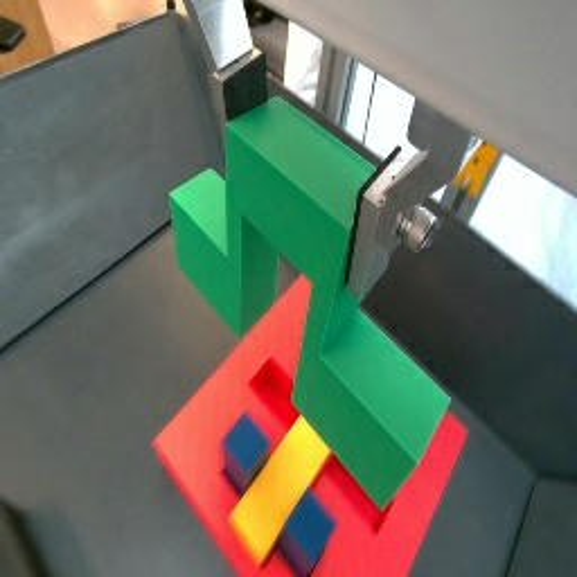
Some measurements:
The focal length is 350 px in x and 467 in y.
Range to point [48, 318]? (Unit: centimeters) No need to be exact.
The depth is 45 centimeters.

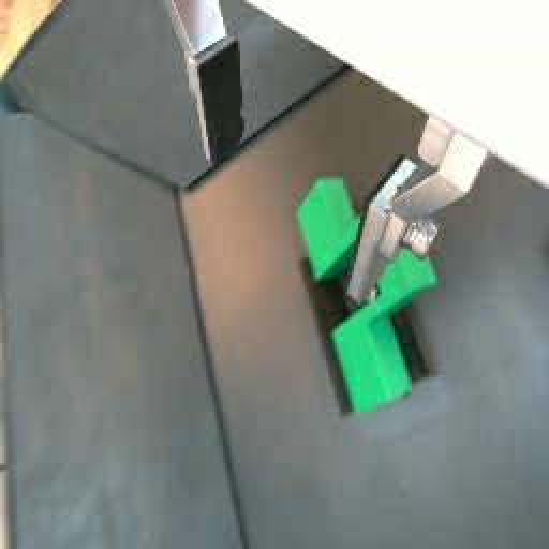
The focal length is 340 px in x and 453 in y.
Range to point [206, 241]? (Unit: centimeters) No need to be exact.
The depth is 43 centimeters.

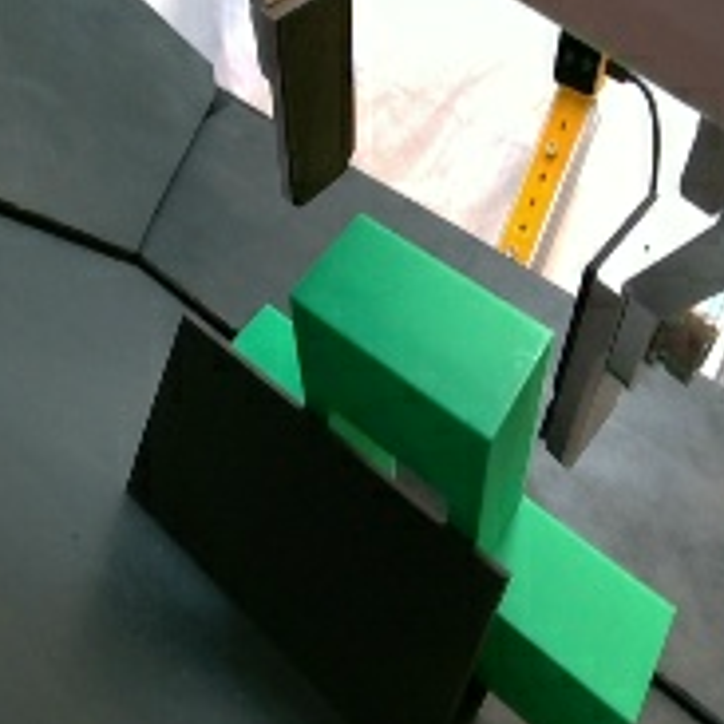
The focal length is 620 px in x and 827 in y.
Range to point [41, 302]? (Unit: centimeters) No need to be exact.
The depth is 32 centimeters.

